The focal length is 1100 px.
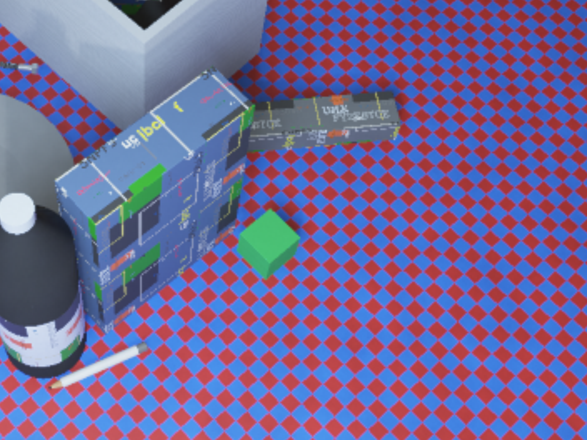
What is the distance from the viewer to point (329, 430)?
1.160 metres

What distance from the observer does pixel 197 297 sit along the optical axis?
3.953 ft

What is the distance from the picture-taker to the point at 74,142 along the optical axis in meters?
1.270

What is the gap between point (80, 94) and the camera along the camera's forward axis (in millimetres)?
1299

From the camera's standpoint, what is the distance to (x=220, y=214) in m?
1.162

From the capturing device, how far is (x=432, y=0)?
1.420 metres

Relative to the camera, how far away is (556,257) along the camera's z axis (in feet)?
4.195

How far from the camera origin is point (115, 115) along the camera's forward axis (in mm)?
1266
